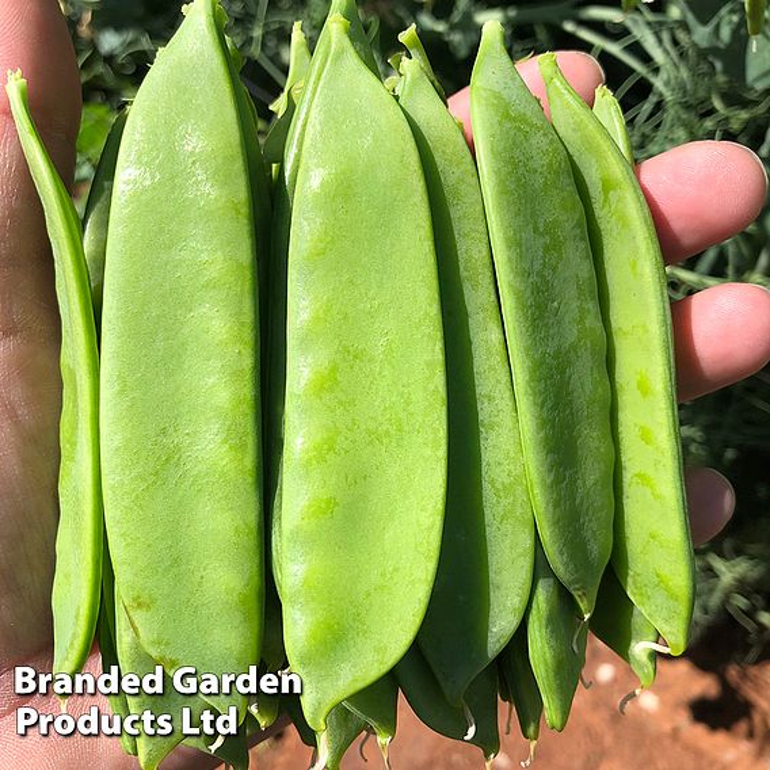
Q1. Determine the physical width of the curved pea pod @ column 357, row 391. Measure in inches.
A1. approx. 0.9 inches

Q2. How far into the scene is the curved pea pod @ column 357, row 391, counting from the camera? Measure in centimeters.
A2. approx. 18.2 centimeters

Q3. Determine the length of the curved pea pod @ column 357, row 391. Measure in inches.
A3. approx. 4.1 inches

